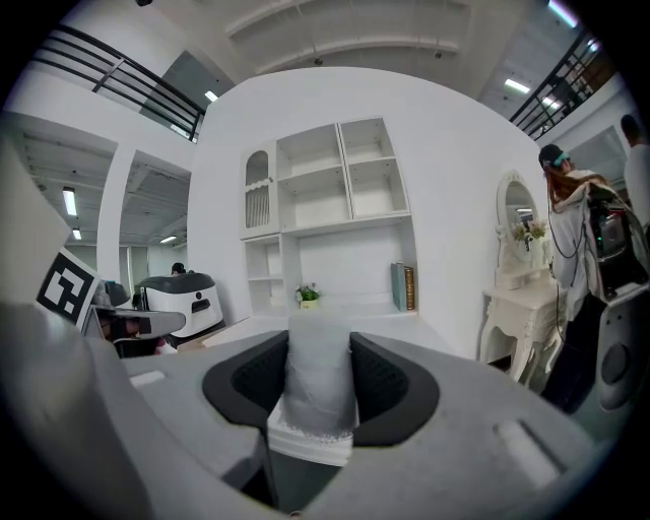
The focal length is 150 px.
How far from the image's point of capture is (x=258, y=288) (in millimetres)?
985

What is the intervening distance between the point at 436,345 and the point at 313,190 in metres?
1.076

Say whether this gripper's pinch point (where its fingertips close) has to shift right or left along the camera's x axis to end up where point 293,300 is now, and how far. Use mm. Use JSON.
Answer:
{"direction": "left", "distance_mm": 164}

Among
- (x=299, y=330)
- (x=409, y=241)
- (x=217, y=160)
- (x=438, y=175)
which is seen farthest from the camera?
(x=217, y=160)

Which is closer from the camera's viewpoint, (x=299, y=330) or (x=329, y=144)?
(x=299, y=330)

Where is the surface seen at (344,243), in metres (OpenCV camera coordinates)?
(0.152, -0.097, 0.991)

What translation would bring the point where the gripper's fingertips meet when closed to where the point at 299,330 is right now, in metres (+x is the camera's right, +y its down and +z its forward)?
(-0.008, -0.004, -0.009)

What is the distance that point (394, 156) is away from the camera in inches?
26.74

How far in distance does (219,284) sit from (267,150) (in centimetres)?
117.8

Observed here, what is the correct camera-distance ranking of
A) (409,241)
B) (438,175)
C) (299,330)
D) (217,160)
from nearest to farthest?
1. (299,330)
2. (409,241)
3. (438,175)
4. (217,160)

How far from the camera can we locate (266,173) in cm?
85.8

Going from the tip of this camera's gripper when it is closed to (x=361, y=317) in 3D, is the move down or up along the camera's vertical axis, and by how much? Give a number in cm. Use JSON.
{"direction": "down", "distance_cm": 26.0}

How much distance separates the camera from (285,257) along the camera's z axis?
863mm

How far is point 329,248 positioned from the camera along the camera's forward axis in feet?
3.332

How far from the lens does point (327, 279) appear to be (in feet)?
3.351

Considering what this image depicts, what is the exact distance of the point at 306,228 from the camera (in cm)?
80.0

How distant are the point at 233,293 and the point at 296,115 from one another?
1630 millimetres

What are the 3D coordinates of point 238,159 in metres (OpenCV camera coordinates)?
(-0.771, -0.910, 1.182)

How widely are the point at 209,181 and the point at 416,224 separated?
191.4 cm

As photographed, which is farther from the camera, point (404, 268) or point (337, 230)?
point (337, 230)

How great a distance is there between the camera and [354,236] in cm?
97.5

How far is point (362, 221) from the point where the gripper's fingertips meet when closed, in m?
0.719

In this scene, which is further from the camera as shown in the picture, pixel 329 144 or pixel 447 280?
pixel 329 144

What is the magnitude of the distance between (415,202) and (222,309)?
1778 millimetres

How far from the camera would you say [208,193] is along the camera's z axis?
1.299m

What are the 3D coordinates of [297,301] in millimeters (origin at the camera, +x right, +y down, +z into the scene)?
(-154, 272, 944)

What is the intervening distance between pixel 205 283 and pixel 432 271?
62.33 inches
